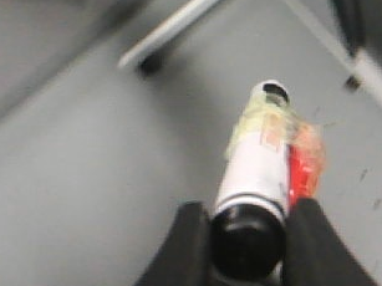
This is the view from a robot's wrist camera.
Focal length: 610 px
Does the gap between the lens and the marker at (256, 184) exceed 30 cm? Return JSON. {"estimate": false}
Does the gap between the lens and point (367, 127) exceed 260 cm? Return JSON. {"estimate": false}
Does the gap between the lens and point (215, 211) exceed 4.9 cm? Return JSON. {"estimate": true}
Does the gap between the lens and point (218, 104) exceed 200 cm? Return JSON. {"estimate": false}
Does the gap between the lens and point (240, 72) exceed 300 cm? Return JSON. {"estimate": false}
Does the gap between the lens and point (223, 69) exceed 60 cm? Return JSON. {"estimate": true}
